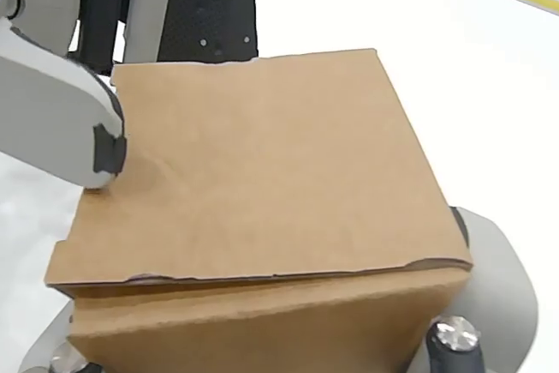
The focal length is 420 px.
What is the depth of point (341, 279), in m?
0.082
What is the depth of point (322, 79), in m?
0.121
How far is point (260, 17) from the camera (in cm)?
32.4
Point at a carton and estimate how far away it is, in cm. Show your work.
Pixel: (275, 249)
Endpoints: (53, 254), (457, 228)
Apparent size = √((457 - 53)² + (254 - 228)²) = 405 px
Physical size ≈ 8.4 cm
Depth = focal length × physical size / apparent size = 420 × 8.4 / 405 = 8.7 cm
